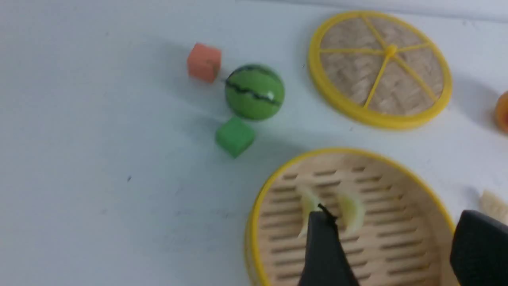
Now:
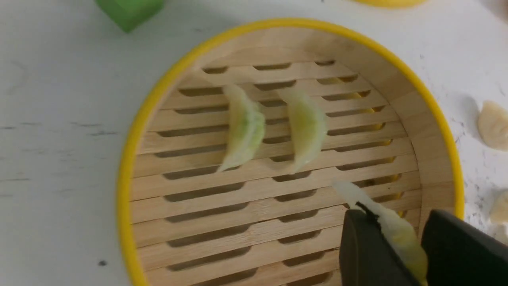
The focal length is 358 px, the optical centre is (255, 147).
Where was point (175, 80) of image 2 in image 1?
[270, 184]
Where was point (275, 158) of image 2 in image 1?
hidden
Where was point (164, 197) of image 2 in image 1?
[266, 254]
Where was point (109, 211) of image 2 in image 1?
[231, 267]
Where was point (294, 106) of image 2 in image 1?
[341, 196]
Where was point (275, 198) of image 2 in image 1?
hidden
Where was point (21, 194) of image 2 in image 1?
[181, 255]
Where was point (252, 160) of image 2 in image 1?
hidden
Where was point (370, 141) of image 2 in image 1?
[396, 218]
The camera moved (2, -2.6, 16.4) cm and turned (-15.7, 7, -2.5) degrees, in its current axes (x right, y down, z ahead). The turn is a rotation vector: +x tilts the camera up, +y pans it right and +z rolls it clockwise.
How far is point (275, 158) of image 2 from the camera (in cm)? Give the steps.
Match in image 1: hidden, so can't triangulate
Depth by eye ≈ 25.9 cm
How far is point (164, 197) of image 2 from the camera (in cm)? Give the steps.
Match in image 1: (266, 254)
Lens distortion: small
Corrected for the turn = (266, 254) rotated by (15.7, -7, 2.5) degrees = (220, 152)
Shift in x = 220 − 164 = 56 px
Pixels from centre = 220 − 255 = -35 px
Depth = (focal length × move right − pixels from centre × move ahead) ÷ shift = (358 × 2 − (-35) × 16.4) ÷ 56 = (716 − (-574)) ÷ 56 = 1290 ÷ 56 = 23.0 cm
